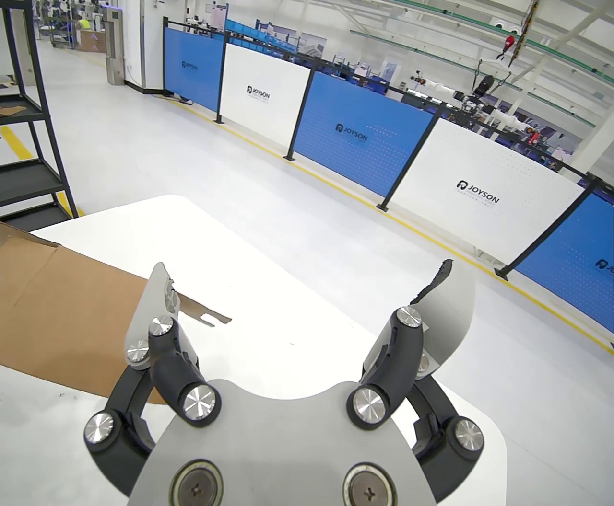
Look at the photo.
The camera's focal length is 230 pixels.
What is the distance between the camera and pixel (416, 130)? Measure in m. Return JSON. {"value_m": 2.27}
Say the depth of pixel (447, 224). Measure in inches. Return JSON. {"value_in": 97}
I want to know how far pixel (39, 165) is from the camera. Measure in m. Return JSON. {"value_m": 1.05}
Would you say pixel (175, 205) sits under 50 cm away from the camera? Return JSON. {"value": false}
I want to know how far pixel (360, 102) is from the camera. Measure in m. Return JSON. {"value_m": 2.45}
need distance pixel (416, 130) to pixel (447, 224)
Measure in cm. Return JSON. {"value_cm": 106}
